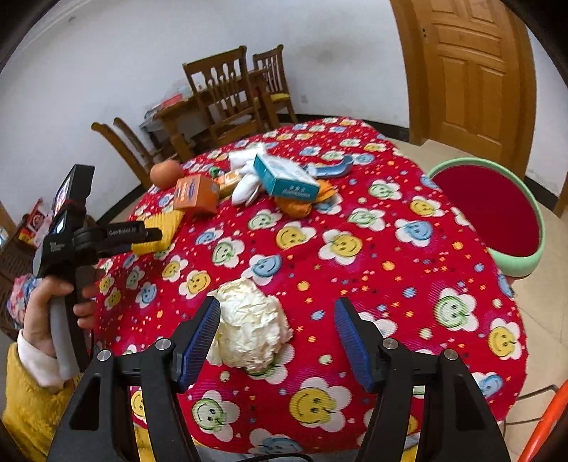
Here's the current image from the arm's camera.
How far away does the crumpled whitish paper wad at x=250, y=328 sit from the point where this was shot (cm)? Reply in plain English. The camera sees the crumpled whitish paper wad at x=250, y=328 at a depth of 12.3 centimetres.
If I drew a straight line from the crumpled whitish paper wad at x=250, y=328 to the teal carton at x=285, y=175, how long would it be (cm)? Reply in plain English. The actual distance between the crumpled whitish paper wad at x=250, y=328 and the teal carton at x=285, y=175 is close to 14.1 centimetres.
How much distance separates the camera from the teal carton at x=285, y=175 (cm)? Reply in plain English. The camera sees the teal carton at x=285, y=175 at a depth of 20.2 centimetres.
Work out which of point x=384, y=259 and point x=155, y=148 is closer to the camera. Reply in plain English. When point x=384, y=259 and point x=155, y=148 are compared by distance to the camera, the closer is point x=384, y=259.
I need to know: is point x=260, y=206 over 35 centimetres from the camera? Yes or no? No.
